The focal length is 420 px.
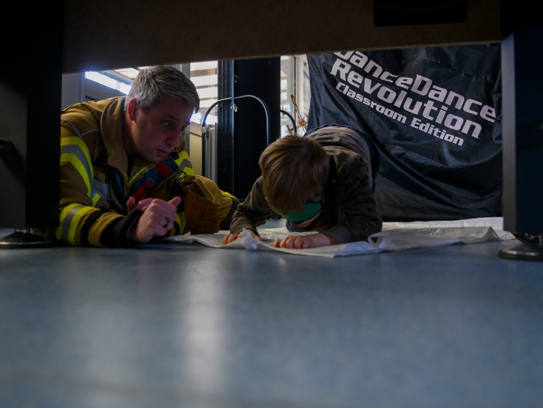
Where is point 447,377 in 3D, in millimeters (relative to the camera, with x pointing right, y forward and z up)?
(120, 286, -118)

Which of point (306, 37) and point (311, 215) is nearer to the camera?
point (306, 37)

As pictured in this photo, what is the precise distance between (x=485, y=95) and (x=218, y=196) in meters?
2.27

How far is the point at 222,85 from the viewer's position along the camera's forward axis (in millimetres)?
3165

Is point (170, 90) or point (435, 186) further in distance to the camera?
point (435, 186)

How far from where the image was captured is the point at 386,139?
3291mm

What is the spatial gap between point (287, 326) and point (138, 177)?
46.5 inches

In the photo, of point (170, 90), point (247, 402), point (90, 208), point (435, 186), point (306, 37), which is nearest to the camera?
point (247, 402)

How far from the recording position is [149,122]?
54.9 inches

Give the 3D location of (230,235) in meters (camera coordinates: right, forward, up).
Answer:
(-0.12, 1.23, -0.09)

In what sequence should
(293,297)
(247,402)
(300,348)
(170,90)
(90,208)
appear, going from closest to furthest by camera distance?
(247,402), (300,348), (293,297), (90,208), (170,90)

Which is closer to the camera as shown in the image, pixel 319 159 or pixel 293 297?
pixel 293 297

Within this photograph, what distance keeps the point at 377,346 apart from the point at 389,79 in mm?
3251

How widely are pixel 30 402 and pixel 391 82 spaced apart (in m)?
3.39

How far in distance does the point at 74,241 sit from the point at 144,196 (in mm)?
409

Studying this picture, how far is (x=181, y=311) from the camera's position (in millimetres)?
468

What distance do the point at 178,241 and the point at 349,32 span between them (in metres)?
0.75

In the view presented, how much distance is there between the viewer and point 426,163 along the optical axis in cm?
317

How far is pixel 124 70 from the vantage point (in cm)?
328

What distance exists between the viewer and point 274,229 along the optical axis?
1.98 m

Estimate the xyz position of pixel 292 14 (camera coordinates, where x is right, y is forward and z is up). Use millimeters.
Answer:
(46, 934, 417)

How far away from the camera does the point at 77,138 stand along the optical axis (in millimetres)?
1258

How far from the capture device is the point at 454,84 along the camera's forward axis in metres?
3.14
